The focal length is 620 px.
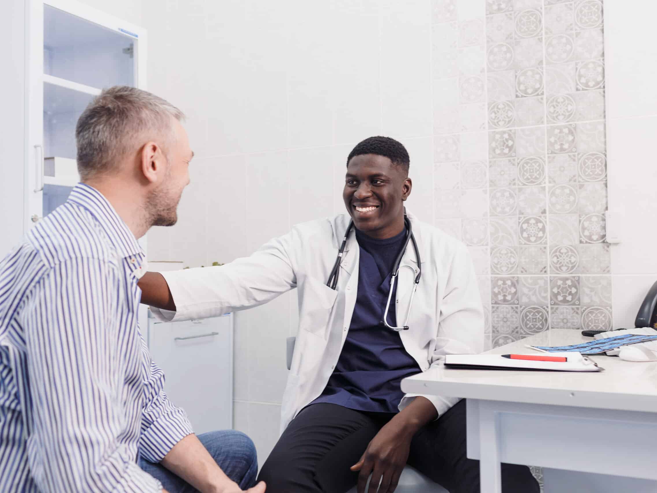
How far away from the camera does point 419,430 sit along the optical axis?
5.19 feet

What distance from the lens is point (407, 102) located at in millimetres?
2704

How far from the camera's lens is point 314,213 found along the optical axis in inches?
113

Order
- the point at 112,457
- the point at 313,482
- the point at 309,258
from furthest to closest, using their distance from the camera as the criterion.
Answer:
the point at 309,258, the point at 313,482, the point at 112,457

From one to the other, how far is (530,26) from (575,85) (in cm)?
30

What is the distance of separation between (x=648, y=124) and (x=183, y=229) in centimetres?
218

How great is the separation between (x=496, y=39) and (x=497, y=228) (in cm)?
77

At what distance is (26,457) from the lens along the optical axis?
882 millimetres

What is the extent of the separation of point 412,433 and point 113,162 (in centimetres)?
94

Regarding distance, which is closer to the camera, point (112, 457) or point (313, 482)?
point (112, 457)

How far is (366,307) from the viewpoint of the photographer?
183cm

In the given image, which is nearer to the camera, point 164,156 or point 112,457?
point 112,457

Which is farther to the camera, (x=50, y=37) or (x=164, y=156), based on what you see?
(x=50, y=37)

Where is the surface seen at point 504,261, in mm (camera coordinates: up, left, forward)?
(-61, -714, 2516)

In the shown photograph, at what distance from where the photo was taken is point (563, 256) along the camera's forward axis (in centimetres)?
242

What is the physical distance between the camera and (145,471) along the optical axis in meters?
1.00

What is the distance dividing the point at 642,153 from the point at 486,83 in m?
0.66

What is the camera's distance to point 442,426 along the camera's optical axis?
159 centimetres

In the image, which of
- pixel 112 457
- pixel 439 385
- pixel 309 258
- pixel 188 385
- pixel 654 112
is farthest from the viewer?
pixel 188 385

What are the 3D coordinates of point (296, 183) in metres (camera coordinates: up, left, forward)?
(0.30, 0.15, 2.92)

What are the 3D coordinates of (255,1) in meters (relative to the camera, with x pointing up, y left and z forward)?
(1.21, 0.36, 3.06)

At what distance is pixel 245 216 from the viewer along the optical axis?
3041 millimetres

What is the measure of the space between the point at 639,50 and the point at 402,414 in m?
1.69
